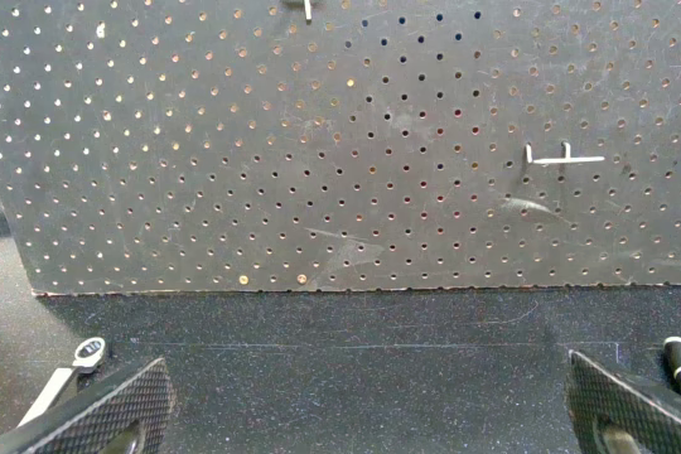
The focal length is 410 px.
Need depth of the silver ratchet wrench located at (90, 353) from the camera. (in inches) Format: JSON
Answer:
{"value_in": 12.4}
